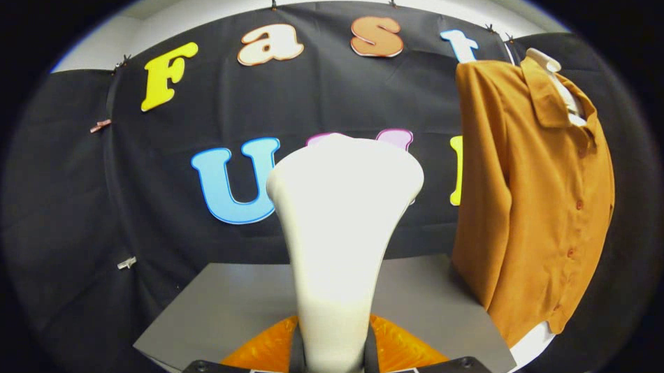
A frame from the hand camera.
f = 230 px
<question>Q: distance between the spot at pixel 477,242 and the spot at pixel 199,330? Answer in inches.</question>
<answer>Around 17.4 inches.</answer>
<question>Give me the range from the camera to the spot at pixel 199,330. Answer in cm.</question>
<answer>Around 23.6 centimeters.</answer>
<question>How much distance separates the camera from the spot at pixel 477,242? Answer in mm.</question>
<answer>Around 266 millimeters.</answer>
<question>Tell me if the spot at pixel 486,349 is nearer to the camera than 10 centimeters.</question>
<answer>Nope.</answer>
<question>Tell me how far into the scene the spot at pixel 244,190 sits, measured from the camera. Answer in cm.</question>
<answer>Around 76.0 centimeters.</answer>
